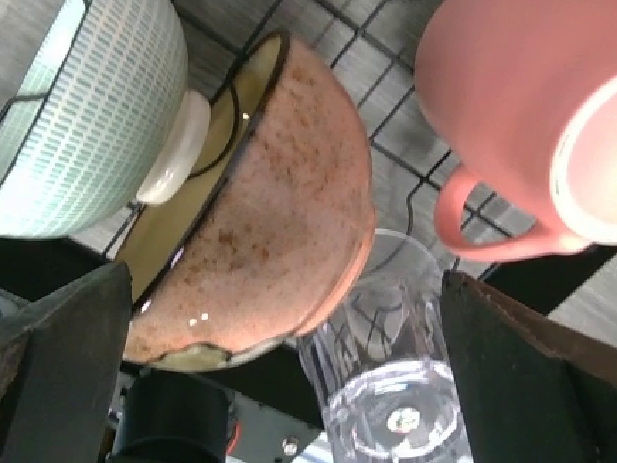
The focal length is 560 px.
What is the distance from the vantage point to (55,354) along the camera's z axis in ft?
0.33

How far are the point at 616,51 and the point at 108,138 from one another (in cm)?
14.3

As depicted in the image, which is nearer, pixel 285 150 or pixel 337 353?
pixel 285 150

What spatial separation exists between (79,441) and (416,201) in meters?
0.22

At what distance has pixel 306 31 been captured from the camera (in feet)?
0.81

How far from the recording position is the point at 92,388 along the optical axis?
12.0 cm

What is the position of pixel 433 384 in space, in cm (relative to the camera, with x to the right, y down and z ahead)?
(4.8, 5.9, 21.7)

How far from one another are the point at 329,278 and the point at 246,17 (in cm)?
13.5

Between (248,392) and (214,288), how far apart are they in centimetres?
22.9

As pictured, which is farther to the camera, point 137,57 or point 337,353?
point 337,353

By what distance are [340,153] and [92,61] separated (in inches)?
2.94

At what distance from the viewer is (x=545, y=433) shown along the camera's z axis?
88 mm

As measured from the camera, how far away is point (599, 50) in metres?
0.15

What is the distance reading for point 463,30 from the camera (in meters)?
0.20

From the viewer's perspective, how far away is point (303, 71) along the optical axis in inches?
6.41

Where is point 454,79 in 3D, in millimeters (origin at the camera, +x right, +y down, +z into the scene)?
(54, -56, 203)

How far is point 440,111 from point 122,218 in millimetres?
170

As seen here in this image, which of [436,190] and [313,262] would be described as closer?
[313,262]

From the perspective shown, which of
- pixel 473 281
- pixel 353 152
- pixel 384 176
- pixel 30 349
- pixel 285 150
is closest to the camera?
pixel 30 349

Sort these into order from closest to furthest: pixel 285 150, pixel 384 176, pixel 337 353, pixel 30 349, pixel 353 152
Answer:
pixel 30 349, pixel 285 150, pixel 353 152, pixel 337 353, pixel 384 176

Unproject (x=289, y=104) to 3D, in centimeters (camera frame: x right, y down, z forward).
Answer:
(-0.5, -3.5, 15.3)

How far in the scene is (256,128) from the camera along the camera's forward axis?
144mm

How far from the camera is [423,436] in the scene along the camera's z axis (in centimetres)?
22.9
